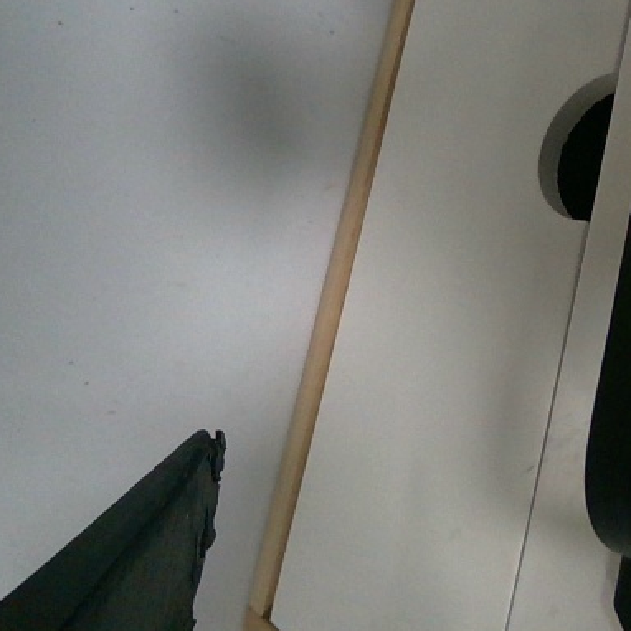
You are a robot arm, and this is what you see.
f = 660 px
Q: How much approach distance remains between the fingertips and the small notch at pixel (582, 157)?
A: Approximately 8.8 cm.
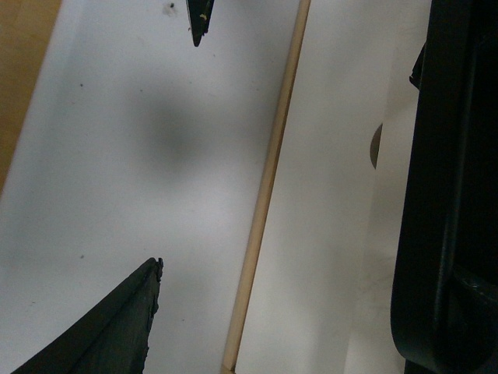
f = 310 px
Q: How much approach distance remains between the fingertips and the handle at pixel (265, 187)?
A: Approximately 15.2 cm.
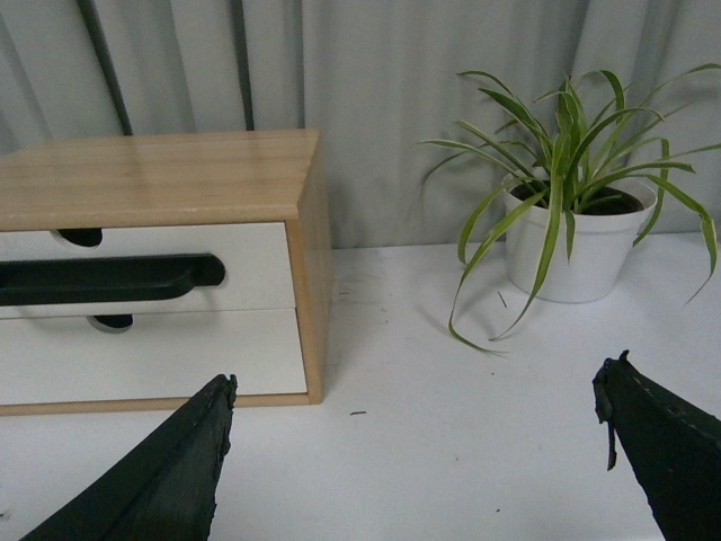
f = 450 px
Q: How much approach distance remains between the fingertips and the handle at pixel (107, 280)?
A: Approximately 22.0 cm.
